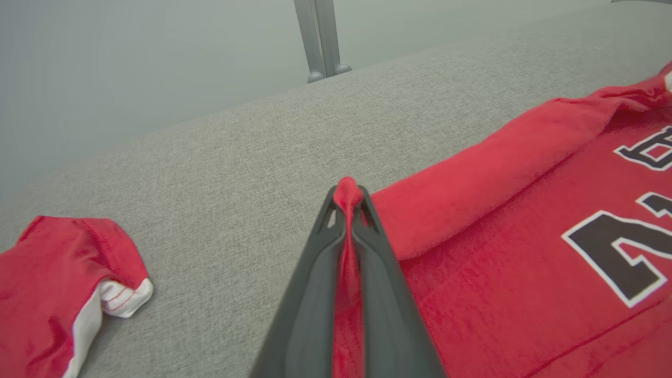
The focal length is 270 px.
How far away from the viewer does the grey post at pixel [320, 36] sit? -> 55.0 cm
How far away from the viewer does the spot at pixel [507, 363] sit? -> 11.3 cm
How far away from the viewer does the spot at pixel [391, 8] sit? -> 55.3 cm
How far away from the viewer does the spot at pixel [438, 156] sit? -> 19.4 cm
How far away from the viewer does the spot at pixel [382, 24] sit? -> 57.2 cm
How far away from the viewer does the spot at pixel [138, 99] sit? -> 51.1 cm
